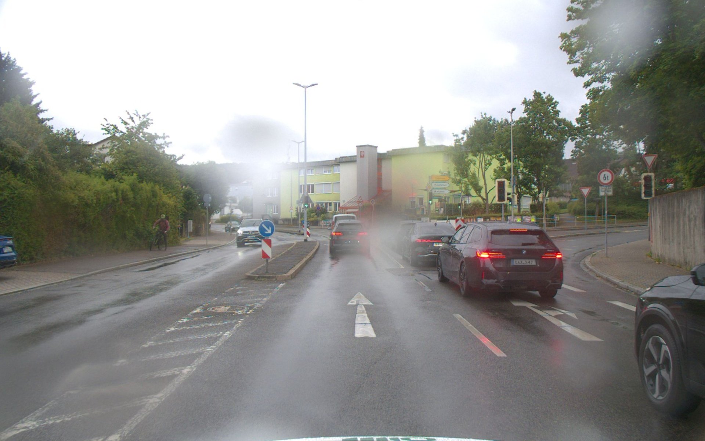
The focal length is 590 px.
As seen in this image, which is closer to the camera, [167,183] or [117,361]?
[117,361]

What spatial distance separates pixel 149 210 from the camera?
104 feet

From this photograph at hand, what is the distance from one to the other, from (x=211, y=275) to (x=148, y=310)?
5.06 meters

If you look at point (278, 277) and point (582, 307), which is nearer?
point (582, 307)

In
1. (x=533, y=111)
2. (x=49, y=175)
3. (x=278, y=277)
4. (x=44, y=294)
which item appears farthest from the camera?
(x=533, y=111)

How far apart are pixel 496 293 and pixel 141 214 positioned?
23.3 m

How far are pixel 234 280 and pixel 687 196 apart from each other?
12.6 metres

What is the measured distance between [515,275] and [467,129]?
5750cm

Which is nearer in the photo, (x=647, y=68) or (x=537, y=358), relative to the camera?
(x=537, y=358)

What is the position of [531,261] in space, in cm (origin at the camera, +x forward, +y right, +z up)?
(1123, 327, -81)

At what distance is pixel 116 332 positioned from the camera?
818 cm

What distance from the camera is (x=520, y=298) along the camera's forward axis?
448 inches

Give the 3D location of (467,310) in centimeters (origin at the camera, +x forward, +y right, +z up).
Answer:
(1018, 188, -153)

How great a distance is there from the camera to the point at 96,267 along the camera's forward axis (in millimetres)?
19185

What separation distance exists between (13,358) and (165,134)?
139 feet

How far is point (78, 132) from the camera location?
3791cm

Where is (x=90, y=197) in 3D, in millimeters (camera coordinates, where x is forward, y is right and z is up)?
(23249, -10492, 722)

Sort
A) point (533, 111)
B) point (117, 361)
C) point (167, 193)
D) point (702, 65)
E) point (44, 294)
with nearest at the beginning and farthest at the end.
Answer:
point (117, 361), point (44, 294), point (702, 65), point (167, 193), point (533, 111)

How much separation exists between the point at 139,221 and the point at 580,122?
173ft

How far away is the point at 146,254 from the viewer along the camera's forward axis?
26.3 meters

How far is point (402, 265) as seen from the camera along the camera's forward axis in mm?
19730

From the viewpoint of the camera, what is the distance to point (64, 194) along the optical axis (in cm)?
2096

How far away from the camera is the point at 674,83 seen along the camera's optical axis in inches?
642
